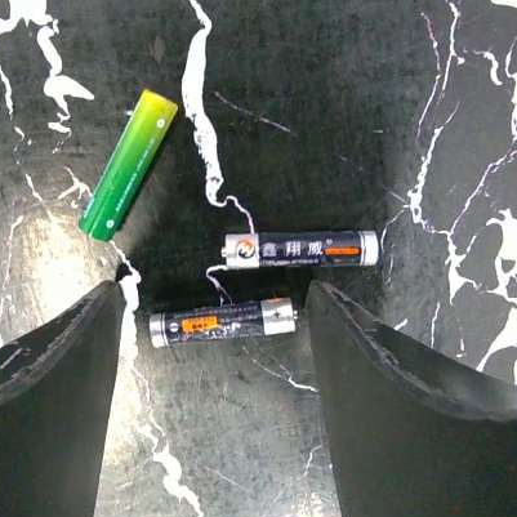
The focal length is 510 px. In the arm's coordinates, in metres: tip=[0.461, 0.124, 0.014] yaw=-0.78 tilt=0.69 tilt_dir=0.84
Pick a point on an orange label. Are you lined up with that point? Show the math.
Orange label: pixel (194, 325)
Where the gripper would land if lowered straight down: (217, 293)
Offset right in the picture ≈ -0.007 m
Offset up in the picture ≈ -0.008 m
Picture right, in the arm's axes = (cos(yaw), sin(yaw)) = (cos(-0.78), sin(-0.78)) = (0.711, -0.703)
Picture up, in the arm's axes = (-sin(yaw), cos(yaw)) = (0.703, 0.711)
Move = offset right × picture right + offset up × picture up = -0.007 × (0.711, -0.703) + (-0.008) × (0.703, 0.711) = (-0.011, -0.001) m
Target = tip + move = (0.461, 0.124) + (-0.011, -0.001) = (0.450, 0.123) m
Distance to move = √((-0.011)² + (-0.001)²) = 0.011 m
Lined up (within 0.02 m)? 0.011 < 0.02, so yes
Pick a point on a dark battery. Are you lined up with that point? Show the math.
Dark battery: pixel (253, 319)
Where the gripper would land if lowered straight down: (217, 293)
Offset right in the picture ≈ 0.011 m
Offset up in the picture ≈ -0.006 m
Picture right, in the arm's axes = (cos(yaw), sin(yaw)) = (cos(-0.78), sin(-0.78)) = (0.711, -0.703)
Picture up, in the arm's axes = (-sin(yaw), cos(yaw)) = (0.703, 0.711)
Move = offset right × picture right + offset up × picture up = 0.011 × (0.711, -0.703) + (-0.006) × (0.703, 0.711) = (0.004, -0.012) m
Target = tip + move = (0.461, 0.124) + (0.004, -0.012) = (0.465, 0.112) m
Distance to move = √(0.004² + (-0.012)²) = 0.013 m
Lined up (within 0.02 m)? 0.013 < 0.02, so yes
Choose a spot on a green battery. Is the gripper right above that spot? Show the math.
Green battery: pixel (145, 132)
Where the gripper would land if lowered straight down: (217, 293)
Offset right in the picture ≈ -0.017 m
Offset up in the picture ≈ 0.047 m
Picture right, in the arm's axes = (cos(yaw), sin(yaw)) = (cos(-0.78), sin(-0.78)) = (0.711, -0.703)
Picture up, in the arm's axes = (-sin(yaw), cos(yaw)) = (0.703, 0.711)
Move = offset right × picture right + offset up × picture up = -0.017 × (0.711, -0.703) + 0.047 × (0.703, 0.711) = (0.021, 0.045) m
Target = tip + move = (0.461, 0.124) + (0.021, 0.045) = (0.482, 0.169) m
Distance to move = √(0.021² + 0.045²) = 0.050 m
Lined up (within 0.02 m)? 0.050 ≥ 0.02, so no
